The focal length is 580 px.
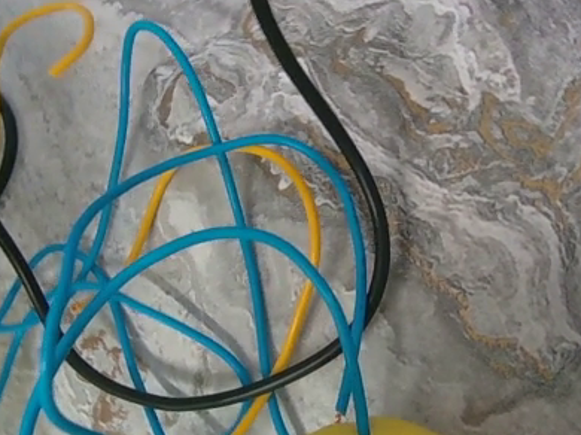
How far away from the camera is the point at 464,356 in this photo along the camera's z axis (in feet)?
0.313

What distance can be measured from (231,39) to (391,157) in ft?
0.150

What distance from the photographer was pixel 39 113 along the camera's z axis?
0.505 ft

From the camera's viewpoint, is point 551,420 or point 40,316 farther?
point 40,316

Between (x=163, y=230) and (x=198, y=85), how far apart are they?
0.032 meters

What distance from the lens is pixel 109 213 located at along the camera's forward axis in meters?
0.138

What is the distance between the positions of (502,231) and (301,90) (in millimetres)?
47

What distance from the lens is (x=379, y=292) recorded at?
0.101 m

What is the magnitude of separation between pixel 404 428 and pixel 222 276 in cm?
5.2

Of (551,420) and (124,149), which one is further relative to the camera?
(124,149)

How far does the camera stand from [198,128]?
5.06 inches

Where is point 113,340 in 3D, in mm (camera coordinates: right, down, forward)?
(-39, 27, 134)

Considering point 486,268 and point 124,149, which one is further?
point 124,149

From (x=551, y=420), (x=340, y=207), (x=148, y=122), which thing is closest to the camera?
(x=551, y=420)

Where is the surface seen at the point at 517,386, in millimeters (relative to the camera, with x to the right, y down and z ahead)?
(37, 28, 91)

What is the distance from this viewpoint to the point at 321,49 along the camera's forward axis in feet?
0.379

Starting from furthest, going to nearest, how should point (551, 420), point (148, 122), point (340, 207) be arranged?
point (148, 122), point (340, 207), point (551, 420)

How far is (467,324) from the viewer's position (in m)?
0.096

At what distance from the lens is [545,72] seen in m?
0.094

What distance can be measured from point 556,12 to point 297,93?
50 mm

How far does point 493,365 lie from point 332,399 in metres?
0.030

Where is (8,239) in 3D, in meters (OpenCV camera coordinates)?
(-0.065, 0.005, 0.142)

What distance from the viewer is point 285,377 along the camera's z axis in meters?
0.106
